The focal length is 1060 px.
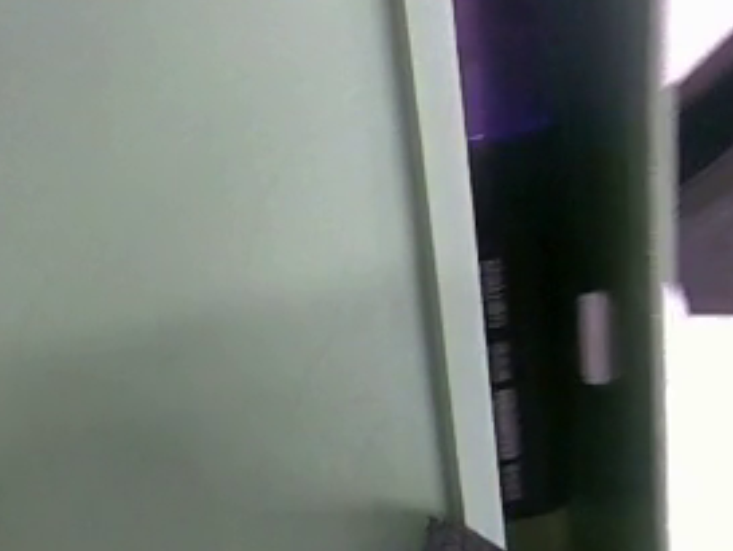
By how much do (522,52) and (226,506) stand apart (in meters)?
0.087

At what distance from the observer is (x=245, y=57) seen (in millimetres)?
126

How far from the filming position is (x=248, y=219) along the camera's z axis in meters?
0.131

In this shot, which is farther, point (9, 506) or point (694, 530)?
point (694, 530)

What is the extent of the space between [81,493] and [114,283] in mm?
30

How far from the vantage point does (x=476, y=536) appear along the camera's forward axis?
133 millimetres

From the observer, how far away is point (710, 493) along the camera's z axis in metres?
0.385

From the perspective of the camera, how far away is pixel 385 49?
0.127 meters

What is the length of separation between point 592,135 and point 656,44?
2.6 centimetres

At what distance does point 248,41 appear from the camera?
12.5cm

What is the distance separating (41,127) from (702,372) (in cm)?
29.5

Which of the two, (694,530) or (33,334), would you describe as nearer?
(33,334)

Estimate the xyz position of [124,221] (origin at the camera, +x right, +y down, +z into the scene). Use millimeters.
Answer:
(-30, -7, 129)

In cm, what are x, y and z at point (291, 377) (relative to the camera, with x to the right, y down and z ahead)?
(-1.0, 1.3, 13.6)

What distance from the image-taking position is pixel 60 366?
0.132 m

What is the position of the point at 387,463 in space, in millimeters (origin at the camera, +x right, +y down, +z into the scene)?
(3, 25, 141)

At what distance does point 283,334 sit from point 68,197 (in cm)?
3.2

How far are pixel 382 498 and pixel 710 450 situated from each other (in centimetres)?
26.7

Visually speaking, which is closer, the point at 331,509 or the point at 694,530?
the point at 331,509

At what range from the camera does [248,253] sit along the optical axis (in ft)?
0.433

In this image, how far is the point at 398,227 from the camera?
0.132 m
